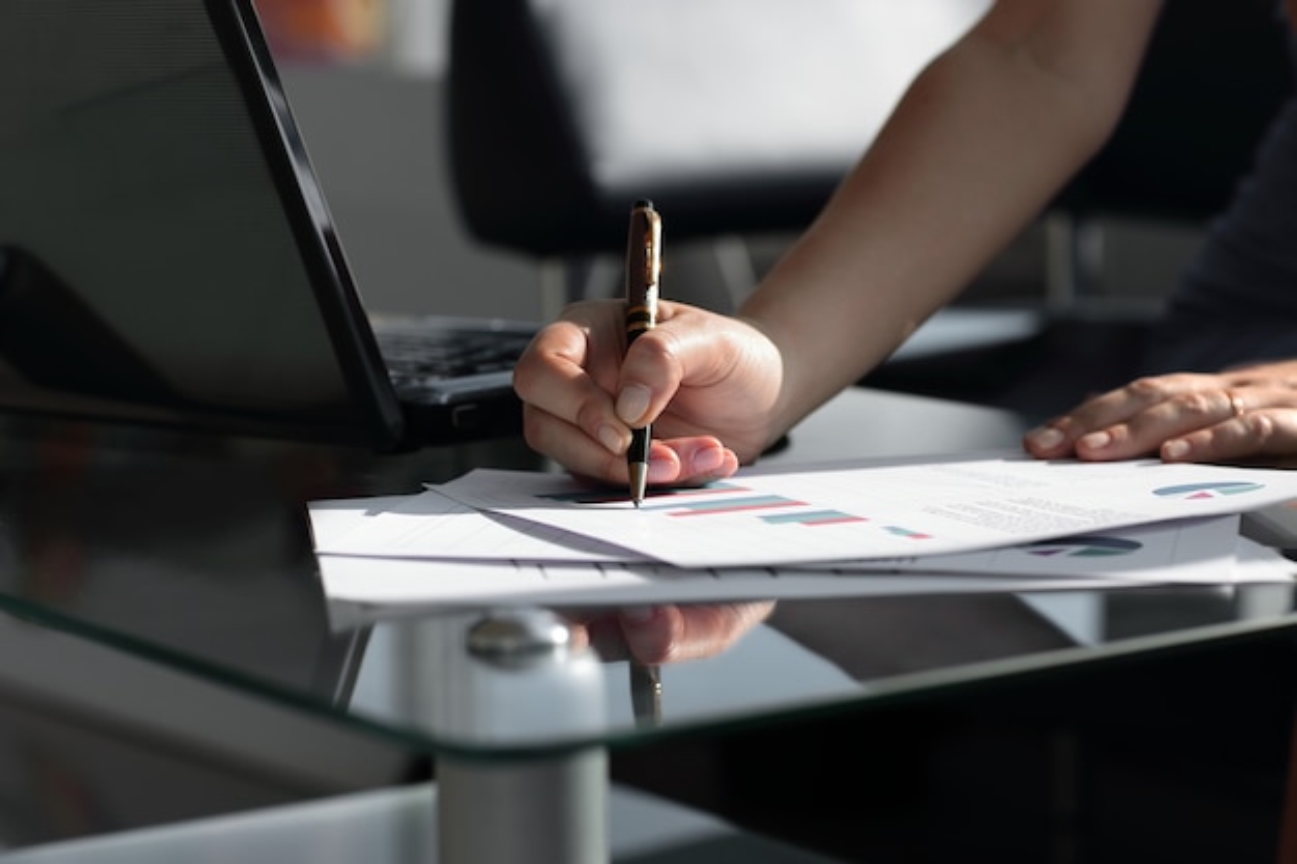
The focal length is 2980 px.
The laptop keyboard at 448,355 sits 1.70 m from the camera.
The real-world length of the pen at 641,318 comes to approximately 0.14 m.
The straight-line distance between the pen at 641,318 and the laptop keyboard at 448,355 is 0.33 m.
